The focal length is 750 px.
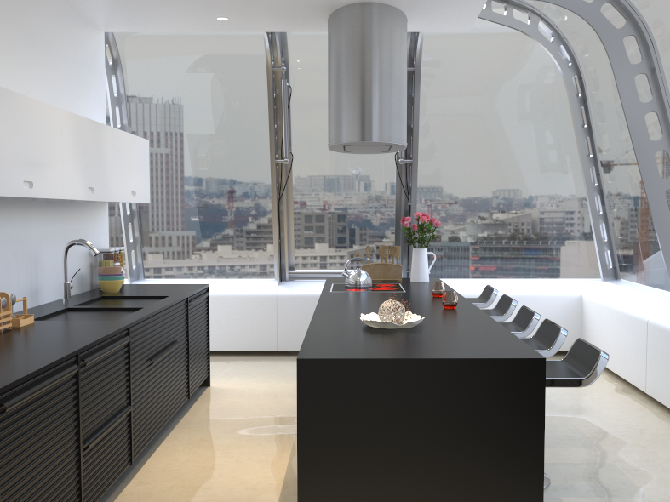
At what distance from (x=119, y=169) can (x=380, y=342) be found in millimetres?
2842

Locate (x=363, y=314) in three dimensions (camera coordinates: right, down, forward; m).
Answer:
(0.16, 0.34, 4.02)

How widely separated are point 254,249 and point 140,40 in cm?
234

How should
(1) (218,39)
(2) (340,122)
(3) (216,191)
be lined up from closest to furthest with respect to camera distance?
(2) (340,122) < (1) (218,39) < (3) (216,191)

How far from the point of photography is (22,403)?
2729mm

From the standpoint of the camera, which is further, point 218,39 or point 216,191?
point 216,191

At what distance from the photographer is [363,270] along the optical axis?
606 centimetres

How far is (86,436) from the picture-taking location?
3377 mm

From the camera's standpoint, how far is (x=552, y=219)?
779cm

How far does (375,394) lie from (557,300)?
16.1ft

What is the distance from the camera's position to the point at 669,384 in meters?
5.28

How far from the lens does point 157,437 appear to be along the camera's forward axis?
486 cm

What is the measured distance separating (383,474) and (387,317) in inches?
39.2

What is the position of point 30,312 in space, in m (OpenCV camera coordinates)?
(-1.79, 0.36, 4.49)

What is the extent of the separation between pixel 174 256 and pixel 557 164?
160 inches

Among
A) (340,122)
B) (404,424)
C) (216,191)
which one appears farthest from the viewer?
(216,191)

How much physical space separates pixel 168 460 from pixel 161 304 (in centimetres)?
101

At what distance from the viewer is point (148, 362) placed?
441cm

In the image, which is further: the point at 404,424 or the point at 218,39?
the point at 218,39

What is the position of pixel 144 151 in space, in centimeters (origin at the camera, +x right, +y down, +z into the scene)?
(-152, -79, 607)

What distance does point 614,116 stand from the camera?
6.73 metres

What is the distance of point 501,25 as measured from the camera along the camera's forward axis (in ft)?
22.6

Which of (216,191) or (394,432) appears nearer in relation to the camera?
(394,432)
